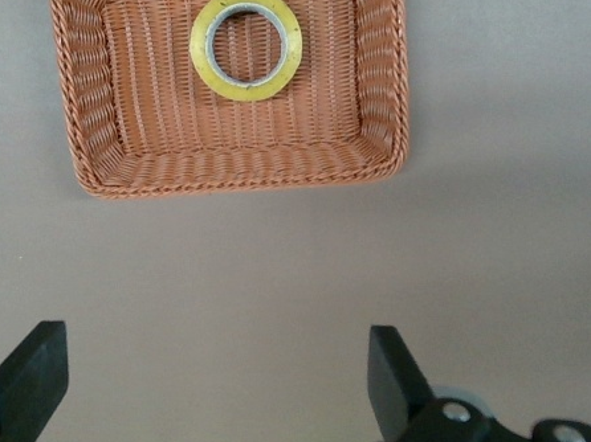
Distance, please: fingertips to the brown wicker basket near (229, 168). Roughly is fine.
40cm from the fingertips.
